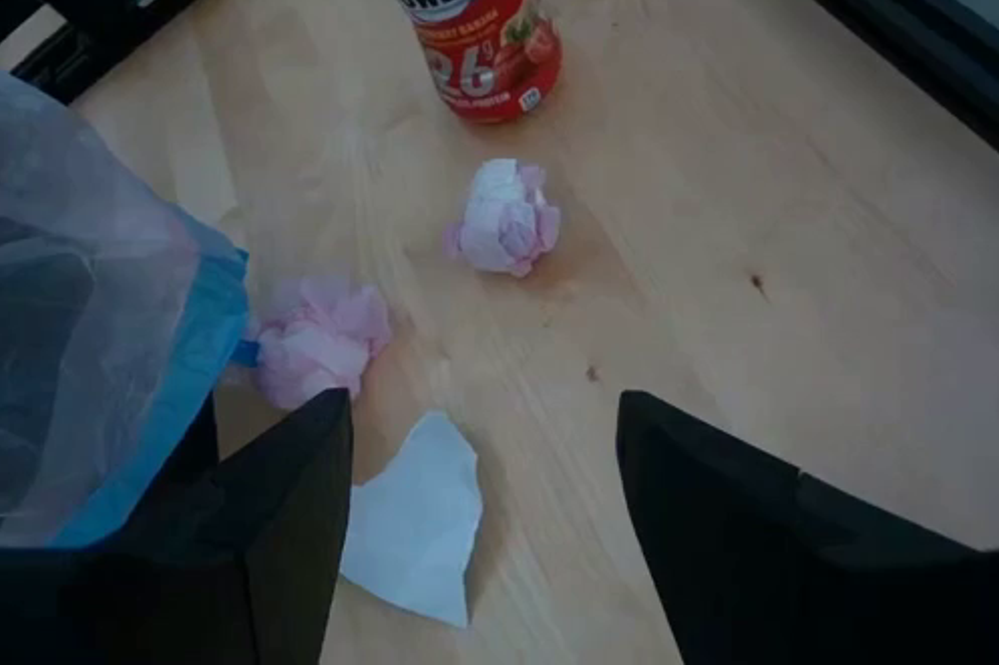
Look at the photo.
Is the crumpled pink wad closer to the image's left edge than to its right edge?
Yes.
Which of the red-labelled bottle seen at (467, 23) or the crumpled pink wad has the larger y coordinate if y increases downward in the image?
The crumpled pink wad.
